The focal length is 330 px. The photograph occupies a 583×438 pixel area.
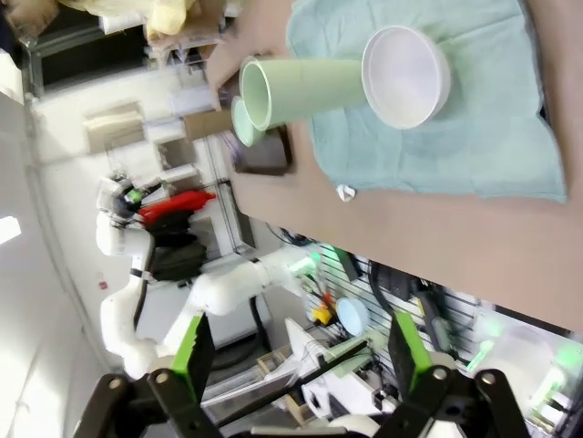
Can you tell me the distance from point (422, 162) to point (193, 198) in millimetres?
3864

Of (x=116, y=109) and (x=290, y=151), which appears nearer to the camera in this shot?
(x=290, y=151)

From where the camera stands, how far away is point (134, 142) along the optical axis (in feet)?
12.080

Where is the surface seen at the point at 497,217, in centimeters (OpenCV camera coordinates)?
(22.8, -0.9, 32.0)

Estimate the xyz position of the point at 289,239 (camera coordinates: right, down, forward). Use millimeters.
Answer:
(-12, 46, 1144)

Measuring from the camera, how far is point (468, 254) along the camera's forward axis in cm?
37.3

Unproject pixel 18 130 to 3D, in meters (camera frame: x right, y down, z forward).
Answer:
(-3.099, -1.084, 2.712)

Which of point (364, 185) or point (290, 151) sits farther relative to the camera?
point (290, 151)

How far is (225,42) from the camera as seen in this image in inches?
33.24

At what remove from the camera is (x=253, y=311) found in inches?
171.58

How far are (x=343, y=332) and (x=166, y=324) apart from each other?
3884 millimetres

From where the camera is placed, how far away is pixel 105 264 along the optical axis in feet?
12.508

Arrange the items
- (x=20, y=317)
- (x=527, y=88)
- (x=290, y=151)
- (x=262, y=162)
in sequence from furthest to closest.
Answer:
1. (x=20, y=317)
2. (x=262, y=162)
3. (x=290, y=151)
4. (x=527, y=88)

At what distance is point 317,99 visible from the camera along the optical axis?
384 mm

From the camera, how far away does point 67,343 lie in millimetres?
2916

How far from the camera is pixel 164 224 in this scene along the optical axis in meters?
3.859

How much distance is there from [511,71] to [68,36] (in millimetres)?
4563

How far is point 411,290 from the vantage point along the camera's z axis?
713 millimetres

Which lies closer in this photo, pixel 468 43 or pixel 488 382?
pixel 488 382

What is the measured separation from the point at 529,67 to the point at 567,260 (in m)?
0.190

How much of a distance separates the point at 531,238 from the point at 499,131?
4.58 inches

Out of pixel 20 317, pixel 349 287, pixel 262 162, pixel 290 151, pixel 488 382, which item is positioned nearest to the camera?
pixel 488 382

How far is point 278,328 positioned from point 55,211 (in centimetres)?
336.1
